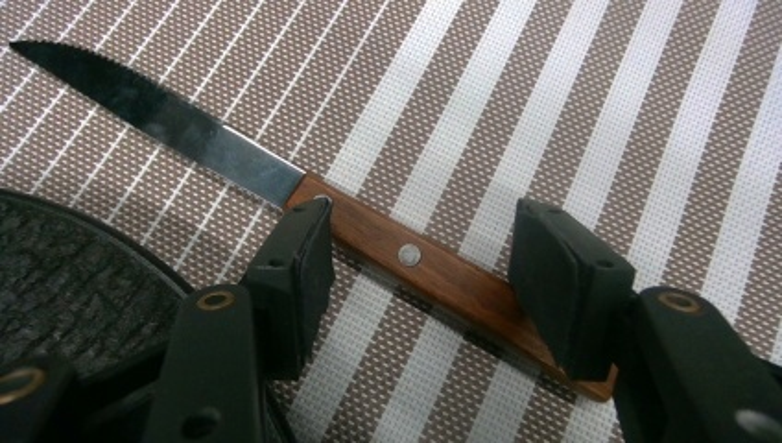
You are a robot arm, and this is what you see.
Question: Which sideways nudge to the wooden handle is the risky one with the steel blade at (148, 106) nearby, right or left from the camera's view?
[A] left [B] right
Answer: A

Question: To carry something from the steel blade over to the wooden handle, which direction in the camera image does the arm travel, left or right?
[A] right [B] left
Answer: A

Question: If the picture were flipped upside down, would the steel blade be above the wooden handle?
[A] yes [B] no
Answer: B

